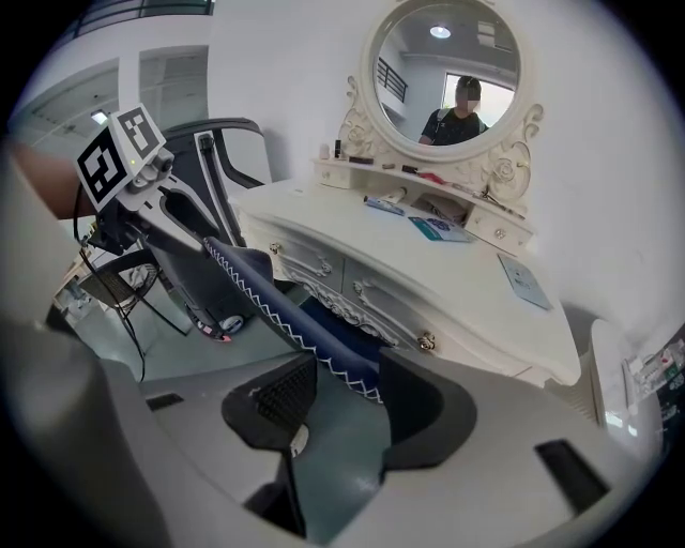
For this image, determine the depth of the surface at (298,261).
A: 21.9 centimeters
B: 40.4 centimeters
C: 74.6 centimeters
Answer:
B
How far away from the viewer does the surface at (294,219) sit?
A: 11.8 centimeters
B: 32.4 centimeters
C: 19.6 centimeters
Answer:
B
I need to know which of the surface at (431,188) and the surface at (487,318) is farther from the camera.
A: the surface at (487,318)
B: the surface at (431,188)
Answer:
B
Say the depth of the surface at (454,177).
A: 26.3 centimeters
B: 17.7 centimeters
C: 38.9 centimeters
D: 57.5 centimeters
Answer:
C
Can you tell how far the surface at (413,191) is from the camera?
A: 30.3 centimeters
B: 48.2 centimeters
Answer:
B
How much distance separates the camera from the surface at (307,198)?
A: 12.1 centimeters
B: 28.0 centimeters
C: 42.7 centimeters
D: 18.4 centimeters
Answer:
C
